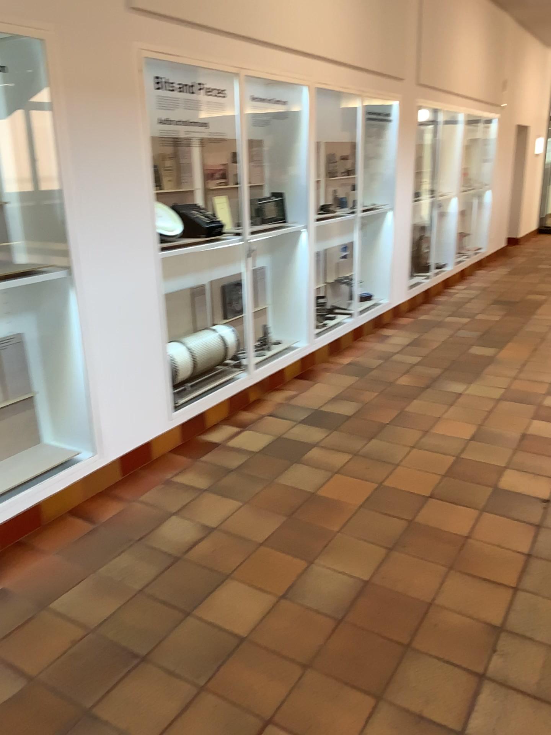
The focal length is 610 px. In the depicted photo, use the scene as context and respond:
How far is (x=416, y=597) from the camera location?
2326 mm

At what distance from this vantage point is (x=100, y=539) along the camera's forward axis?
2.74 m

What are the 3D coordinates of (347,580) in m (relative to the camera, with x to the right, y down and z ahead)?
(0.29, 0.88, 2.44)

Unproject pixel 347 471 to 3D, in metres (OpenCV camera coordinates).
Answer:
(0.39, 0.60, 3.30)

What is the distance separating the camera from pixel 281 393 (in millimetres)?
4434

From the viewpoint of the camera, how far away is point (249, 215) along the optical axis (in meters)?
4.48

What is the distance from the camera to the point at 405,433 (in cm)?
372

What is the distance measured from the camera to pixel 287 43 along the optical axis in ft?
13.1

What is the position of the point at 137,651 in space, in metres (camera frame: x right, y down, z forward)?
(-0.47, 1.01, 2.11)

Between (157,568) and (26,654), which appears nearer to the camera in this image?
(26,654)

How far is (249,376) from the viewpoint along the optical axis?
4398 millimetres

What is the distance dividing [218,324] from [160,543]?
1.99 meters

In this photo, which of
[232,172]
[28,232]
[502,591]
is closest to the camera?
[502,591]

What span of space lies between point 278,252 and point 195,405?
5.40ft

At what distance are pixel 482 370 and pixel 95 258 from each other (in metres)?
3.14

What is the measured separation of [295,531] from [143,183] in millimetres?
1901

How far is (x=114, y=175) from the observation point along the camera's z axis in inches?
118

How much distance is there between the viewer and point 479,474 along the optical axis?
3229 millimetres

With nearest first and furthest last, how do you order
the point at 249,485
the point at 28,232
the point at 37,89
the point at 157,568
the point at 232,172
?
the point at 157,568 → the point at 37,89 → the point at 28,232 → the point at 249,485 → the point at 232,172

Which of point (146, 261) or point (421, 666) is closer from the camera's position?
point (421, 666)

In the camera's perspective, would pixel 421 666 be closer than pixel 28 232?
Yes

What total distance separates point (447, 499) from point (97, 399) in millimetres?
1815

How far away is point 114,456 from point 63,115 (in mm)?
1699
